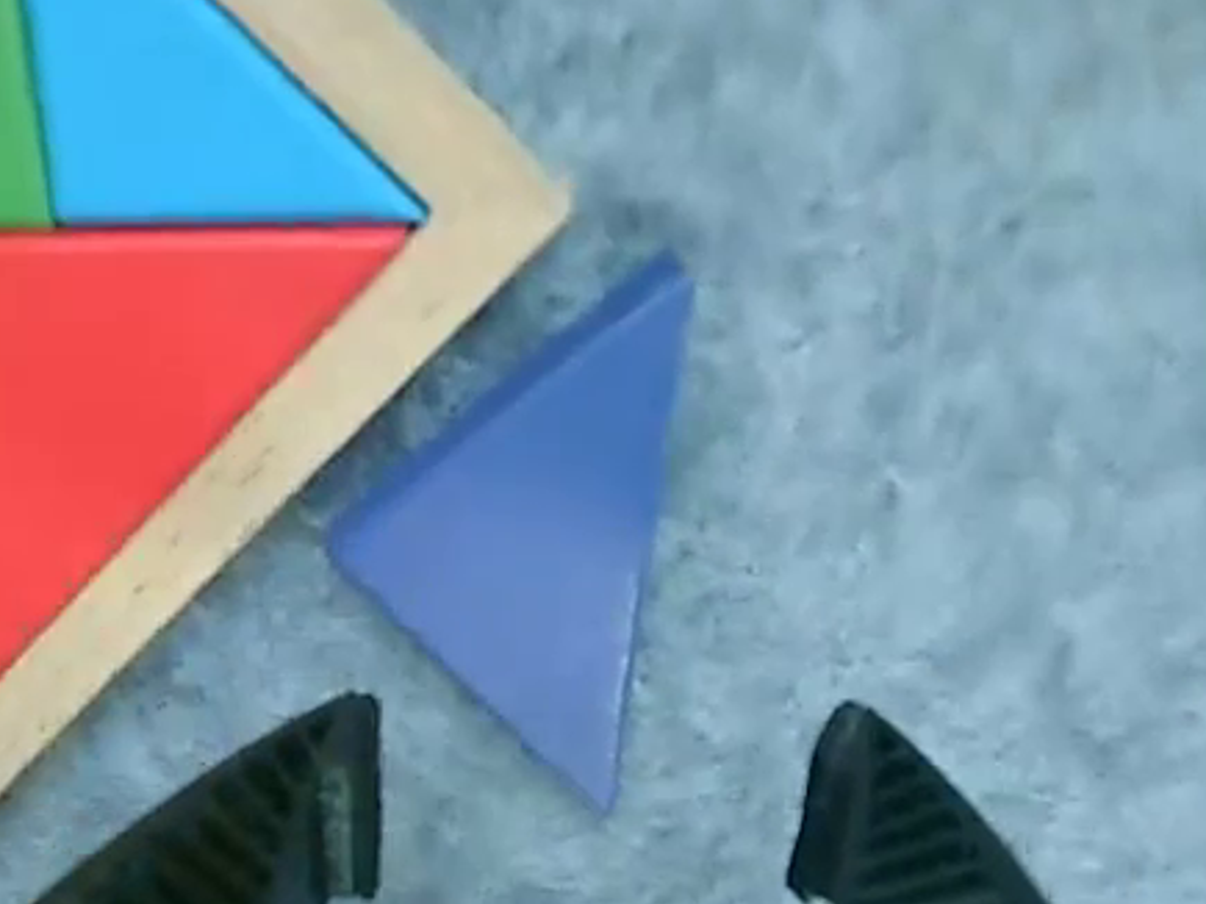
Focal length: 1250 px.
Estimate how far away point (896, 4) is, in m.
0.119
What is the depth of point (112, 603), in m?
0.137
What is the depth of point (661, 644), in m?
0.148
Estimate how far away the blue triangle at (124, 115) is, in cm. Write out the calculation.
Actual span ≈ 2.4 cm
Edge pixels: (50, 190), (226, 13)
Span in the image = sqrt((226 - 50)^2 + (190 - 13)^2) = 250 px
Depth = focal length * actual span / span in the image = 1250 * 2.4 / 250 = 12.0 cm
